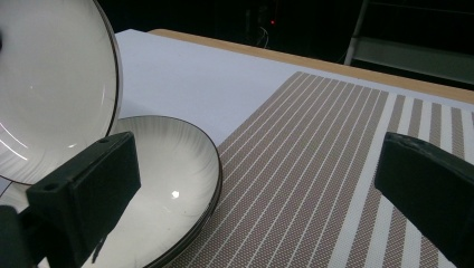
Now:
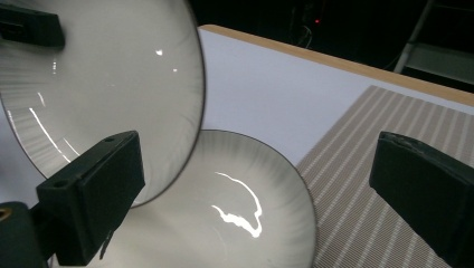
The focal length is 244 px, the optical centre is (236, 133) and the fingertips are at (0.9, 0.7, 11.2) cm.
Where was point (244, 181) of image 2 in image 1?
[172, 156]
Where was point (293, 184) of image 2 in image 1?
[208, 153]
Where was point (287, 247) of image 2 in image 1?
[198, 200]
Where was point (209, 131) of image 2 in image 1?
[143, 116]
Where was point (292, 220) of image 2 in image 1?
[204, 181]
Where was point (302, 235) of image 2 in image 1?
[208, 190]
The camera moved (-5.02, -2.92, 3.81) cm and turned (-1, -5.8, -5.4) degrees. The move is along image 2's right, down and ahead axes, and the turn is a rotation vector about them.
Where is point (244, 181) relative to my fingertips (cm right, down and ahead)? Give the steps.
In image 1: (172, 156)
Lens distortion: small
With the camera's turn undone = (172, 156) rotated by (1, 5.8, 5.4) degrees = (196, 146)
Parallax in x = 196 - 244 = -48 px
Pixels from centre = 196 - 236 = -40 px
Depth = (focal length * move right - pixels from centre * move ahead) / parallax = (244 * (-5.02) - (-40) * 3.81) / (-48) = (-1224.88 - (-152.4)) / (-48) = -1072.48 / (-48) = 22.3 cm
Right of the camera = (x - centre x) * depth / focal length = (244 - 236) * 22.3 / 244 = 0.7 cm
Down from the camera = (y - centre y) * depth / focal length = (181 - 133) * 22.3 / 244 = 4.4 cm
Offset = (right, down, depth) - fingertips = (0.7, 4.4, 22.3) - (0.9, 0.7, 11.2) = (-0.2, 3.7, 11.1) cm
Between the fingers? no
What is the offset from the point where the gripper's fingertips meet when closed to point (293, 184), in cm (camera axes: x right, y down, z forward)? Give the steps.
In image 1: (208, 153)
Lens distortion: small
With the camera's turn undone = (208, 153) rotated by (1, 5.8, 5.4) degrees = (231, 147)
Parallax in x = 231 - 293 = -62 px
Pixels from centre = 231 - 236 = -5 px
Depth = (focal length * move right - pixels from centre * move ahead) / parallax = (244 * (-5.02) - (-5) * 3.81) / (-62) = (-1224.88 - (-19.05)) / (-62) = -1205.83 / (-62) = 19.4 cm
Right of the camera = (x - centre x) * depth / focal length = (293 - 236) * 19.4 / 244 = 4.5 cm
Down from the camera = (y - centre y) * depth / focal length = (184 - 133) * 19.4 / 244 = 4.1 cm
Offset = (right, down, depth) - fingertips = (4.5, 4.1, 19.4) - (0.9, 0.7, 11.2) = (3.6, 3.4, 8.2) cm
Between the fingers? no
